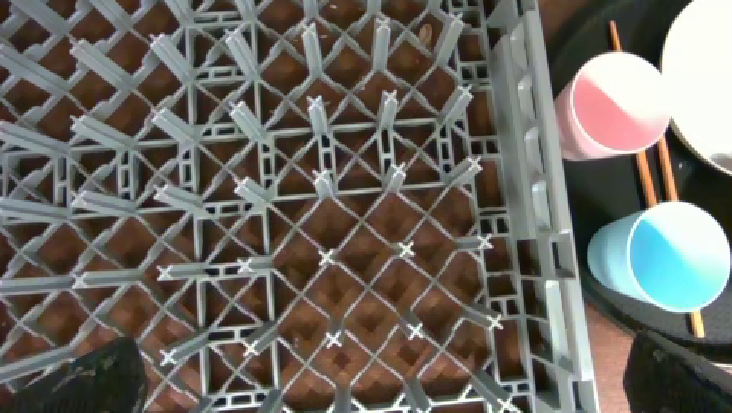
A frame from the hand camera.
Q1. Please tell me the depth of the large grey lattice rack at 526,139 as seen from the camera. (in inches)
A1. 14.5 in

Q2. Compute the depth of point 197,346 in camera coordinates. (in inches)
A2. 14.6 in

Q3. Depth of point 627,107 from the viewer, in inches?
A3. 14.8 in

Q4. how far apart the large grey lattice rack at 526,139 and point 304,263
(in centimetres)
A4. 20.2 cm

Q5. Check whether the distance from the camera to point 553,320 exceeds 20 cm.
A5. Yes

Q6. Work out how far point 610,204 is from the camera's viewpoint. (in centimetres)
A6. 42.6 cm

